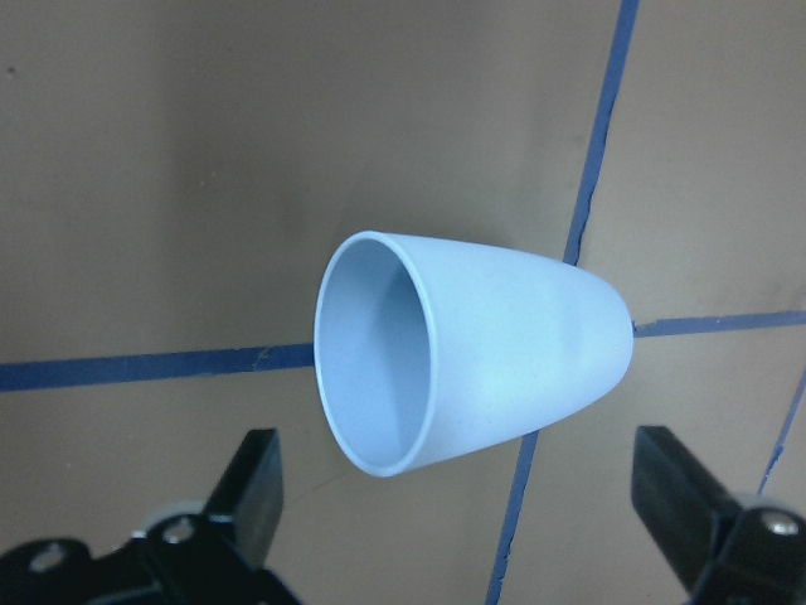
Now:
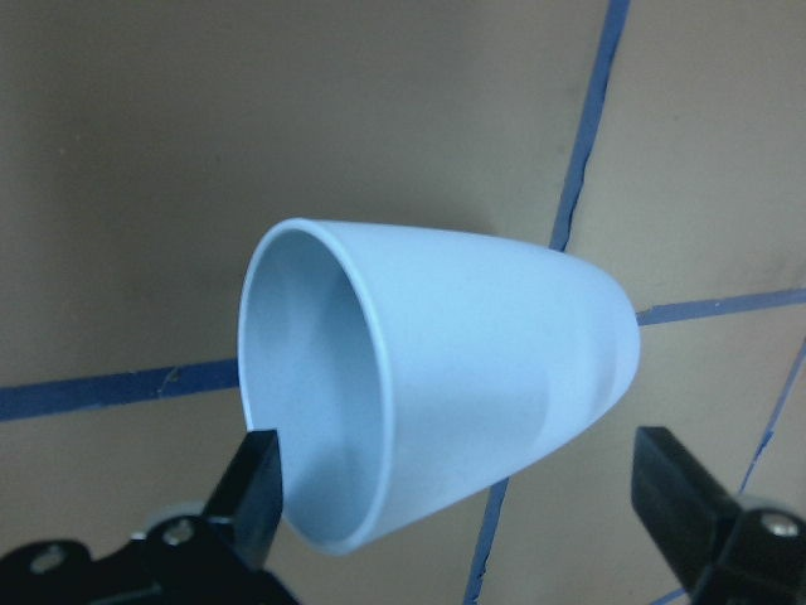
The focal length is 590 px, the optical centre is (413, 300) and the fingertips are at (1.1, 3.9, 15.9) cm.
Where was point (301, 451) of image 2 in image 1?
[363, 412]
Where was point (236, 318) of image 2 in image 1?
[314, 309]
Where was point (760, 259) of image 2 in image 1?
[757, 282]
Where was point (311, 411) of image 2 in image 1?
[369, 386]
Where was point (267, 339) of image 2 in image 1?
[338, 326]
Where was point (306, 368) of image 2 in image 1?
[367, 350]
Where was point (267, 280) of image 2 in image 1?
[340, 279]
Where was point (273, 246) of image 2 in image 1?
[348, 251]
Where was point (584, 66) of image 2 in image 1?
[587, 119]
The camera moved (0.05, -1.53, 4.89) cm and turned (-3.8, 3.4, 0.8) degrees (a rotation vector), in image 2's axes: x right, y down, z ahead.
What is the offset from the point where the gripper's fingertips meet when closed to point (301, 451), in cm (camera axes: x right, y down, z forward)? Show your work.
Match in image 1: (363, 412)
Lens distortion: small
With the camera's turn undone = (363, 412) rotated by (3.8, -3.4, -0.8) degrees = (330, 373)
Shift in y = 373 - 451 = -78 px
Pixels from centre = 373 - 300 = 73 px
Depth = (focal length * move down - pixels from centre * move ahead) / shift = (590 * (-1.53) - 73 * 4.89) / (-78) = (-902.7 - 356.97) / (-78) = -1259.67 / (-78) = 16.1 cm
Right of the camera = (x - centre x) * depth / focal length = (301 - 413) * 16.1 / 590 = -3.1 cm
Down from the camera = (y - centre y) * depth / focal length = (451 - 300) * 16.1 / 590 = 4.1 cm
From the fingertips = (right, down, depth) - fingertips = (-3.1, 4.1, 16.1) - (1.1, 3.9, 15.9) = (-4.2, 0.2, 0.2) cm
Would the fingertips close on that exact spot? maybe
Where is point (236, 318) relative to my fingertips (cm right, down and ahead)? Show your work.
Match in image 1: (314, 309)
Lens distortion: small
With the camera's turn undone = (314, 309) rotated by (3.8, -3.4, -0.8) degrees = (277, 271)
Shift in y = 271 - 318 = -47 px
Pixels from centre = 271 - 300 = -29 px
Depth = (focal length * move down - pixels from centre * move ahead) / shift = (590 * (-1.53) - (-29) * 4.89) / (-47) = (-902.7 - (-141.81)) / (-47) = -760.89 / (-47) = 16.2 cm
Right of the camera = (x - centre x) * depth / focal length = (236 - 413) * 16.2 / 590 = -4.9 cm
Down from the camera = (y - centre y) * depth / focal length = (318 - 300) * 16.2 / 590 = 0.5 cm
From the fingertips = (right, down, depth) - fingertips = (-4.9, 0.5, 16.2) - (1.1, 3.9, 15.9) = (-6.0, -3.4, 0.3) cm
Would the fingertips close on that exact spot? no
